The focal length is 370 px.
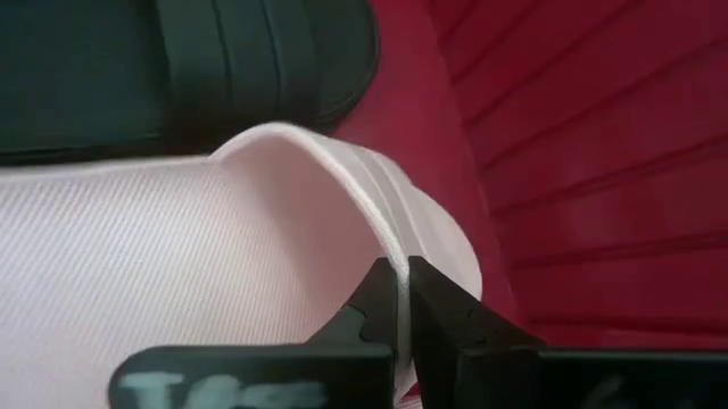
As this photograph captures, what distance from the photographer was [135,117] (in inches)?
6.30

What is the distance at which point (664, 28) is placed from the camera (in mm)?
143

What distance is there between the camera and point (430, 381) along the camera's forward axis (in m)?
0.076

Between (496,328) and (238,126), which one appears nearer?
(496,328)

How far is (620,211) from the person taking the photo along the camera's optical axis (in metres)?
0.169

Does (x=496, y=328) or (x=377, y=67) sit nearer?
(x=496, y=328)

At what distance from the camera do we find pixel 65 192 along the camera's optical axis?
13.3cm

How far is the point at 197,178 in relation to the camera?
150 millimetres

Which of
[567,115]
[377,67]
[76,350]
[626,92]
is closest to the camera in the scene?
[76,350]

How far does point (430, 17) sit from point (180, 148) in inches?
7.61

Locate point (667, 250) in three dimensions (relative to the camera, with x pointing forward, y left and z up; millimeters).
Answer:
(155, -129, -19)

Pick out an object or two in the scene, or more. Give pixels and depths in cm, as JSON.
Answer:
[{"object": "black slide", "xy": [171, 68], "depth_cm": 14.5}]

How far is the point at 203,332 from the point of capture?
0.461 feet

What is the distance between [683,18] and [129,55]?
0.226m

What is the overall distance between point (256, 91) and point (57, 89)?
0.259 feet

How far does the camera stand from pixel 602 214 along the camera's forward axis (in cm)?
17.7

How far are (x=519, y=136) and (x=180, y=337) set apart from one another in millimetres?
197

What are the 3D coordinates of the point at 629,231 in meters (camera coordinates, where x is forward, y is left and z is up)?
(0.167, -0.121, -0.011)
